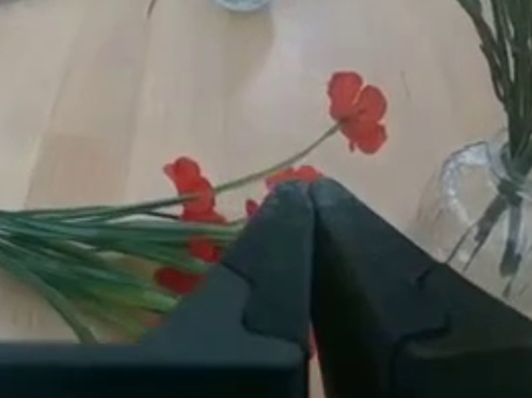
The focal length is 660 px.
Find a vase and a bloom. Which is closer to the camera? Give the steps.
Vase: at (500, 223), depth ≈ 24.5 cm
Bloom: at (361, 106), depth ≈ 28.8 cm
Depths: 24.5 < 28.8
Closer: vase
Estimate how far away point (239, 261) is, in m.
0.075
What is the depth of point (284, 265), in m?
0.075
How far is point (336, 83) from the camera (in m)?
0.296
